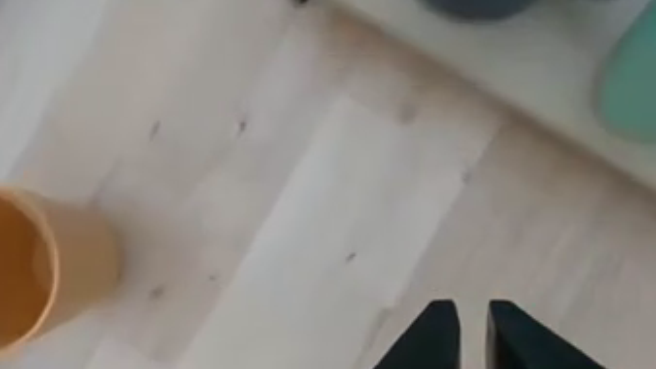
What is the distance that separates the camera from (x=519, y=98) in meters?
0.334

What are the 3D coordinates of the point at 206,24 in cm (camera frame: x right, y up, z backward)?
(-7.0, 9.5, -39.5)

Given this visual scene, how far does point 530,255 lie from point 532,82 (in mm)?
106

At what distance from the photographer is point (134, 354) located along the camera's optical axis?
1.262 ft

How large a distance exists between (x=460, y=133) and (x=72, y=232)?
0.217 meters

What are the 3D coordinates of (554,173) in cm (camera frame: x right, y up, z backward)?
(13.9, 0.7, -37.2)

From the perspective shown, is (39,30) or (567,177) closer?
(567,177)

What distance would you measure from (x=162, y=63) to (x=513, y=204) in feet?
0.745

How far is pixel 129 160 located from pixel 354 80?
0.142 m

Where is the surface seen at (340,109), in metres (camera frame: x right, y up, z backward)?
(0.009, 0.045, -0.385)

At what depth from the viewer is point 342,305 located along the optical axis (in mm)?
377

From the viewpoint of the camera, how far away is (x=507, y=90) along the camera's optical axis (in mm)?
335

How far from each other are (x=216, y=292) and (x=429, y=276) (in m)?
0.128

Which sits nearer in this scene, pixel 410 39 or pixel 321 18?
pixel 410 39

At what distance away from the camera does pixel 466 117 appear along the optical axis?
378 millimetres

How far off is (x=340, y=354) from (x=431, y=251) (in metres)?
0.083

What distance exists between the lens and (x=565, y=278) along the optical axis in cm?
36.7

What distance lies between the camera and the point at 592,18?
1.093 feet

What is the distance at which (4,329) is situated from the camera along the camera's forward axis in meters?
0.331

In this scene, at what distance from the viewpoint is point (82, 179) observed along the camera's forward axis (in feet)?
1.295
